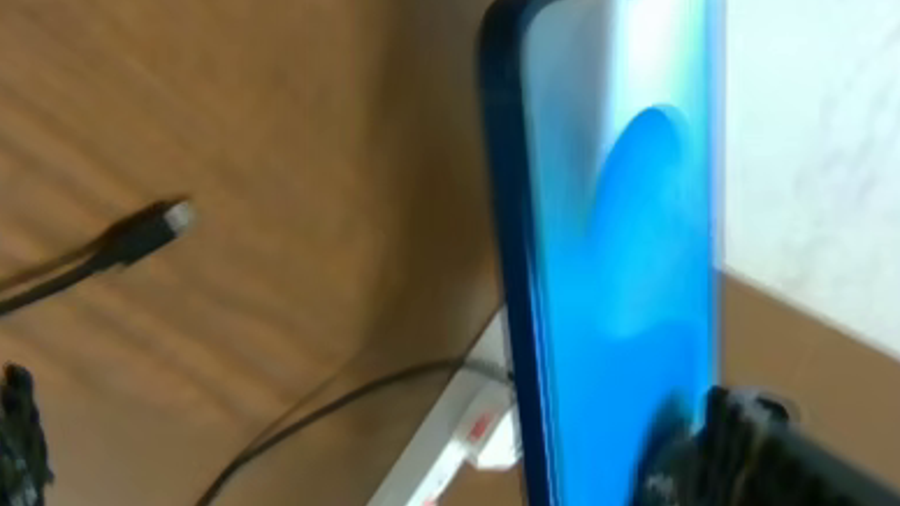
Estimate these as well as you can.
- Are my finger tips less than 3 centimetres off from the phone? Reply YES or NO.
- NO
